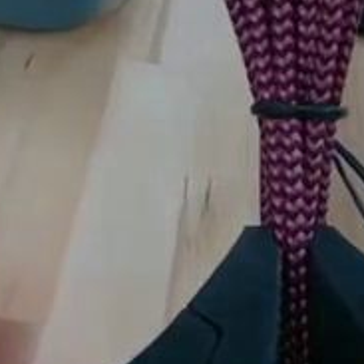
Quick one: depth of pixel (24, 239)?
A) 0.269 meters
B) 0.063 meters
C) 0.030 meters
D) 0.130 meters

A

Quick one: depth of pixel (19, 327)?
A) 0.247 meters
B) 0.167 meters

A

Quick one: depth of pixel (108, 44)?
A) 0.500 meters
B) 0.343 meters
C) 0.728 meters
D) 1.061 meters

B

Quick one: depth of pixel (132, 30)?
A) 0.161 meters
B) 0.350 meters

B

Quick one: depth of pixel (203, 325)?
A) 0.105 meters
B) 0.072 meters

B

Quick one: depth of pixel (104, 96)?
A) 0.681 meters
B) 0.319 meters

B

